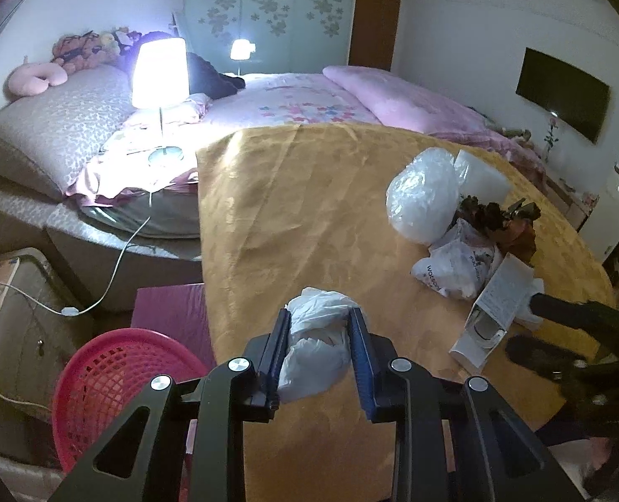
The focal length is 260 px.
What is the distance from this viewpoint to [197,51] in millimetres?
2312

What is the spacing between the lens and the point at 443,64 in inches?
90.60

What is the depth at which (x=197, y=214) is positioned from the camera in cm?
62.7

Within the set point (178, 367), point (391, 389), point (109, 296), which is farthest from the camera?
point (109, 296)

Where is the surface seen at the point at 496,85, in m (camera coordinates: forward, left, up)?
(1.651, -1.844, 1.673)

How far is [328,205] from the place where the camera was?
0.808 ft

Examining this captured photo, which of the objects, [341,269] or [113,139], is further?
[113,139]

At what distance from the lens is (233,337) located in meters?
0.150

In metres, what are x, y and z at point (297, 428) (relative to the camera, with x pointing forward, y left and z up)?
(0.113, 0.007, -0.094)

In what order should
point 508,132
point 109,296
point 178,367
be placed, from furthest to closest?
point 508,132 > point 109,296 > point 178,367

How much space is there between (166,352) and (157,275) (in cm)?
53.4

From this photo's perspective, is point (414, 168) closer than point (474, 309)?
No

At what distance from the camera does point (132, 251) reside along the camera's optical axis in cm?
57.2

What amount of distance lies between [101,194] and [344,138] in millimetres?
653

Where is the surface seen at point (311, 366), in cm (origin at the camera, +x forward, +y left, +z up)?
(9.0, 0.0, -4.3)

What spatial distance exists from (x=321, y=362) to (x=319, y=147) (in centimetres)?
31.0

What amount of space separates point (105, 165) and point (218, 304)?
777 mm

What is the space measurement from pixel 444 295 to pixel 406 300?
32mm

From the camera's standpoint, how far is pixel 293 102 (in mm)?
1050

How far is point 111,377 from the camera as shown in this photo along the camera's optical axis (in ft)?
0.619

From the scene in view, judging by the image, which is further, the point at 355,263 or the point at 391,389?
the point at 355,263

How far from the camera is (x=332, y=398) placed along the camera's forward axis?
0.126 m

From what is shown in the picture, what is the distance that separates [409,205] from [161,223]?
0.636 metres
